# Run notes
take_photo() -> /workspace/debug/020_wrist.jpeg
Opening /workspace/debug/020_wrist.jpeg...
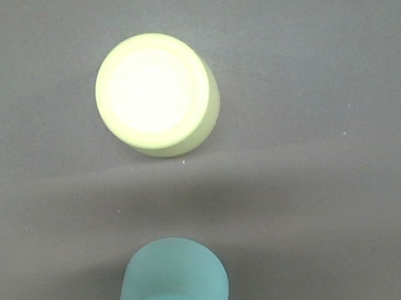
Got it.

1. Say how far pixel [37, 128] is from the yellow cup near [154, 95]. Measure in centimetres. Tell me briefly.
My estimate is 12.4 cm.
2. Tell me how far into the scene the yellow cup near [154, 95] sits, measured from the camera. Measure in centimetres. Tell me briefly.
It's 20.1 cm away.
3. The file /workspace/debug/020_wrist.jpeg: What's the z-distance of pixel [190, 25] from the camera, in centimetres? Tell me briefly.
Depth: 28.1 cm.
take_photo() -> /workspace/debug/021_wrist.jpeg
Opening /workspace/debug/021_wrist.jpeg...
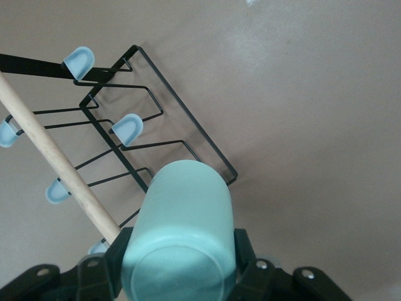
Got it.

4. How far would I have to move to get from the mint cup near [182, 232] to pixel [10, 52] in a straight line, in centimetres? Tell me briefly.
45.6 cm
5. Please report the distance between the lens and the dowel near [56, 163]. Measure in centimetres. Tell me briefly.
19.1 cm from the camera.
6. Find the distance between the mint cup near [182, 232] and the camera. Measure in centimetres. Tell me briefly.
It's 11.4 cm away.
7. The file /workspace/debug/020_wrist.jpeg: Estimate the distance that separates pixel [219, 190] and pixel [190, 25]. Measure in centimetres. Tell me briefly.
Somewhere around 11.4 cm.
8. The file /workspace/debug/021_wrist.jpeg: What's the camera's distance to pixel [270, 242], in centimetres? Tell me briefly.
Somewhere near 34.5 cm.
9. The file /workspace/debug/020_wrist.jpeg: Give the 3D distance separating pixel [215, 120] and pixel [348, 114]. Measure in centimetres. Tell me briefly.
Best guess: 9.1 cm.
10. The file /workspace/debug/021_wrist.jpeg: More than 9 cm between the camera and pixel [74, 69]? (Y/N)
Y
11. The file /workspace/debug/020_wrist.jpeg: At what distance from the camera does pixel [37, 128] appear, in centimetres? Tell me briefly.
Roughly 28.4 cm.
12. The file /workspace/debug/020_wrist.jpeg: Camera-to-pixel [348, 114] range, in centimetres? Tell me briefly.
I'd estimate 28.5 cm.
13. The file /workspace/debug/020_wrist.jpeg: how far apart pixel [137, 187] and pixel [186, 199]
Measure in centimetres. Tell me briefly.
Around 3.5 cm.
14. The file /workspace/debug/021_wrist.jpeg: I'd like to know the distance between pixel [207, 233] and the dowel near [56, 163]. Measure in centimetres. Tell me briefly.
I get 14.3 cm.
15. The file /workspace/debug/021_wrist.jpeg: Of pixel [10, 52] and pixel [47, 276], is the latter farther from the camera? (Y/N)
N
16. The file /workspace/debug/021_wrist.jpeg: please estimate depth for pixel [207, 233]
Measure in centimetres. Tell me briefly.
The depth is 11.6 cm.
